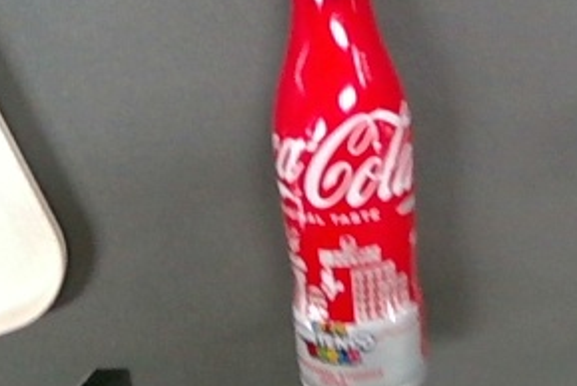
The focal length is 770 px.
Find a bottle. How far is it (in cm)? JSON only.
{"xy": [340, 137], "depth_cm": 26.7}
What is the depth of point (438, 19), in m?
0.308
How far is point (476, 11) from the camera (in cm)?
30.7
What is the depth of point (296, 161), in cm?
27.3
